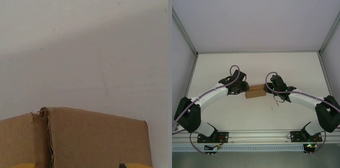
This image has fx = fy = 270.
Question: Give me the depth of the paper box seen at x=95, y=146. Measure in meters. Tell me briefly.
Answer: 0.113 m.

Question: Give me the depth of pixel x=53, y=122. Measure in meters. Tell me briefly.
Answer: 0.092 m.

Question: Give me the depth of pixel x=39, y=19. Measure in meters. Tell me briefly.
Answer: 0.224 m.

Question: Give me the depth of pixel x=167, y=52. Measure in meters. Tell me briefly.
Answer: 0.168 m.

